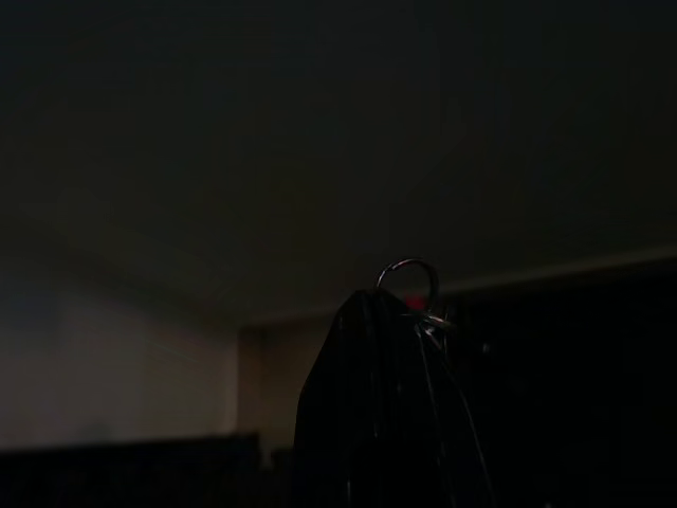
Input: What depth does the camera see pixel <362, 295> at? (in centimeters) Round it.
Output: ~10 centimeters
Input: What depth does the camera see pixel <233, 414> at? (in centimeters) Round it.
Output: ~74 centimeters
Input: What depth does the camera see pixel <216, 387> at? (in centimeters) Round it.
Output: ~71 centimeters
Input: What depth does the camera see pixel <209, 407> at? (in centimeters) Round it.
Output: ~69 centimeters
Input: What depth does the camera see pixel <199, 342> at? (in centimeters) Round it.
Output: ~69 centimeters
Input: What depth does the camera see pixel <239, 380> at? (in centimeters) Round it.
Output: ~77 centimeters
